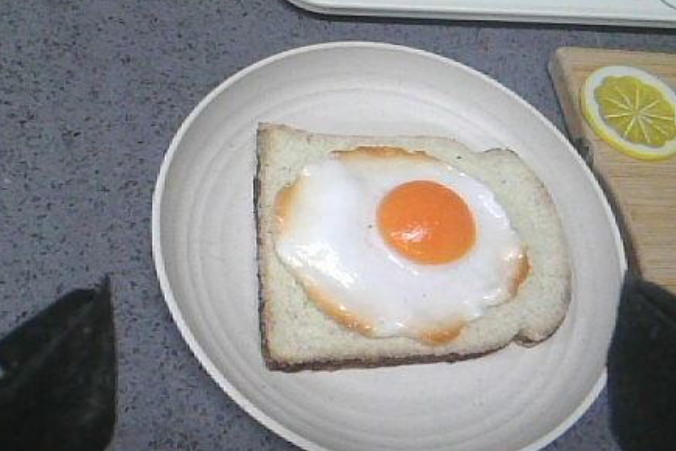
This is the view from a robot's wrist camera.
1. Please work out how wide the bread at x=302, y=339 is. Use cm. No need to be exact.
13 cm
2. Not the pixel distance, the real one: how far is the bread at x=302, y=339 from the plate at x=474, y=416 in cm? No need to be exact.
7 cm
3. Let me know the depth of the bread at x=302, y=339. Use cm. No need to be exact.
29 cm
